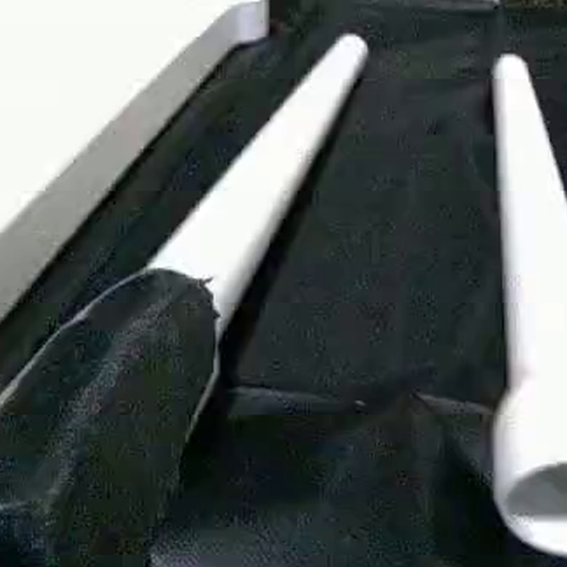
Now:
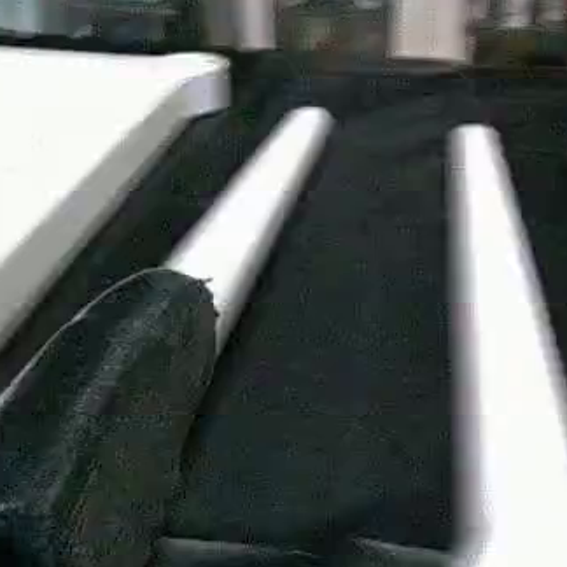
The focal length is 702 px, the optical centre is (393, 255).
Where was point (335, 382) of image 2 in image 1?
[383, 271]
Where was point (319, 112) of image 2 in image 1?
[362, 41]
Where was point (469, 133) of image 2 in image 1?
[507, 65]
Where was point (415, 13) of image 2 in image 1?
out of view
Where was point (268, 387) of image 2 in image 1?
[322, 273]
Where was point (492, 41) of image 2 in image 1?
out of view
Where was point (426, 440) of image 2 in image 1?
[468, 320]
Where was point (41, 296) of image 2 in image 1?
[109, 191]
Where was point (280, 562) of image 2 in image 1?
[340, 410]
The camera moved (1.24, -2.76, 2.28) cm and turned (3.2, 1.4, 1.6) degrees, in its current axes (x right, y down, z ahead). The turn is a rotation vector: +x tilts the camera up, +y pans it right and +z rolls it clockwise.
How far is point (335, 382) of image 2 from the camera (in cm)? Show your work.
In image 1: (383, 271)
Lens distortion: small
With the camera's turn undone = (383, 271) rotated by (-3.2, -1.4, -1.6) degrees = (367, 311)
Disparity in y = 311 - 382 = -71 px
Pixels from centre = 311 - 255 = 56 px
Depth = (focal length · move down - pixels from centre · move ahead) / disparity = (702 · (-2.76) - 56 · 2.28) / (-71) = (-1937.52 - 127.68) / (-71) = -2065.2 / (-71) = 29.1 cm
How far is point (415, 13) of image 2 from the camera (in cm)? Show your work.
In image 1: out of view, so can't triangulate
Depth by eye ≈ 129.8 cm
